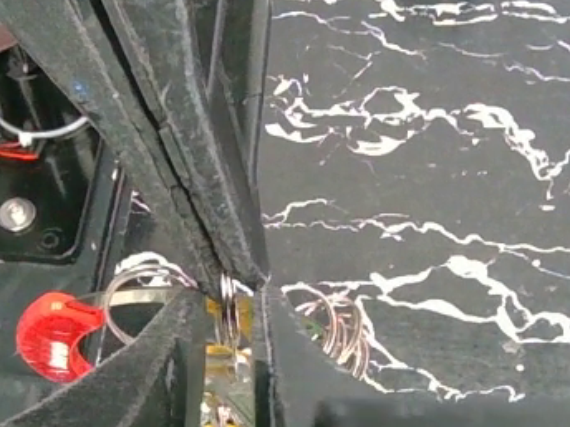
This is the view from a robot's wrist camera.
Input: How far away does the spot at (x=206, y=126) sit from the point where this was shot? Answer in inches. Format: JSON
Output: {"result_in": 5.1}
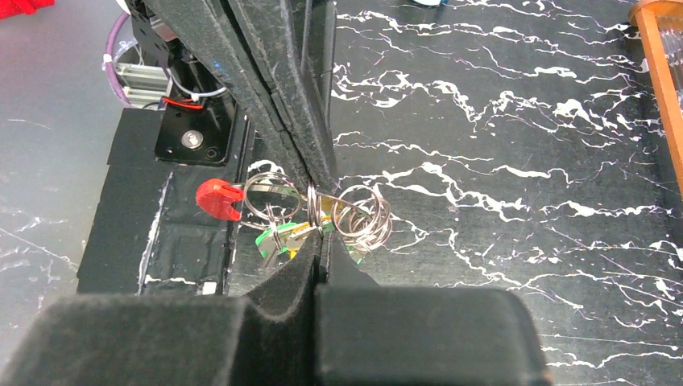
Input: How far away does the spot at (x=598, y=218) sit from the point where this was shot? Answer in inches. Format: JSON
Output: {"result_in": 14.0}
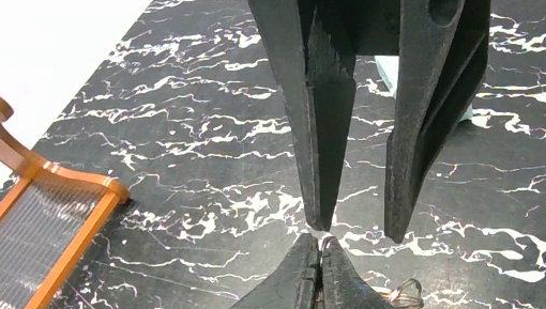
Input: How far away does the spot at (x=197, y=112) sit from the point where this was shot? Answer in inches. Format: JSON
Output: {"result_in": 23.7}
